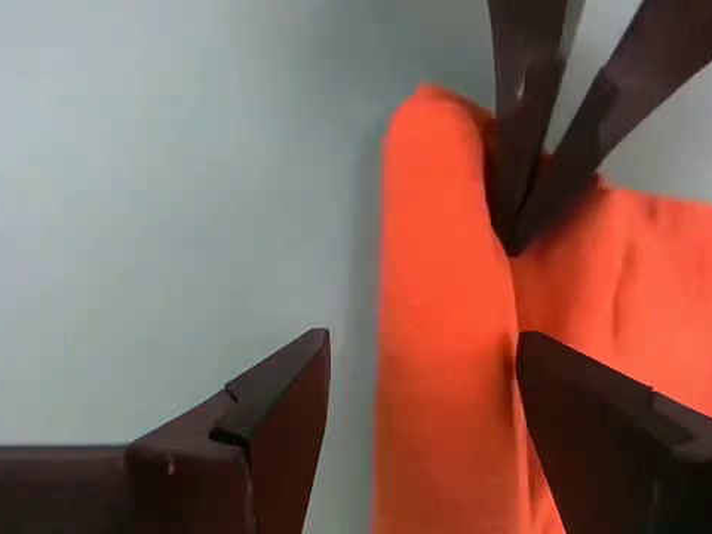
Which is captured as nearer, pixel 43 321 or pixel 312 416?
pixel 312 416

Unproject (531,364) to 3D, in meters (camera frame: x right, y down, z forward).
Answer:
(0.035, 0.019, 0.094)

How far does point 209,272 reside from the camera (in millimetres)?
139

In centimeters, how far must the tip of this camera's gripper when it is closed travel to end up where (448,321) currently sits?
2.3

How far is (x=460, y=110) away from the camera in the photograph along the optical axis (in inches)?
5.82

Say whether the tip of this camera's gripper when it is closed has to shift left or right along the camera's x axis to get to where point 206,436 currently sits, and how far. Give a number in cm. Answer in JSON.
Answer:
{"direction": "left", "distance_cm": 3.4}

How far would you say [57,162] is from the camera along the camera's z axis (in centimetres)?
13.8

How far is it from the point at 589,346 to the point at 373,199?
0.077m

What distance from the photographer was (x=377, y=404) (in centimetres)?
13.2

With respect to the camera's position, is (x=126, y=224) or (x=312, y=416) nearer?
(x=312, y=416)

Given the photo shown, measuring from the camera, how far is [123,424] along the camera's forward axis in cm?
12.9

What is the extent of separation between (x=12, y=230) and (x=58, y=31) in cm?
6.1

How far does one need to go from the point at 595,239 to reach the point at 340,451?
9.8cm

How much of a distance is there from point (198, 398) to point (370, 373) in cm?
4.8

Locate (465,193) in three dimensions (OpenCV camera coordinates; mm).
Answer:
(32, -21, 138)

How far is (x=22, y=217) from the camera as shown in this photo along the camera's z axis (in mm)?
134

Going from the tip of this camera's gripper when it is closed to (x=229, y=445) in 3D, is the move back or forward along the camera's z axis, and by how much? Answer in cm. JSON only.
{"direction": "back", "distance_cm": 4.9}

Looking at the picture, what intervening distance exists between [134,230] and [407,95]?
9.3 centimetres

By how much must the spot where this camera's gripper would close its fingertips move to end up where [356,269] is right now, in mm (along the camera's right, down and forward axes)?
(-14, -18, 36)

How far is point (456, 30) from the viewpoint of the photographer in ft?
0.538

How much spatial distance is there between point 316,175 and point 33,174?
0.079 meters

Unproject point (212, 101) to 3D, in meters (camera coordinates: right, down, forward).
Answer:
(-0.043, -0.050, 0.148)

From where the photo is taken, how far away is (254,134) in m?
0.148

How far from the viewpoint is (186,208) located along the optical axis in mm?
141
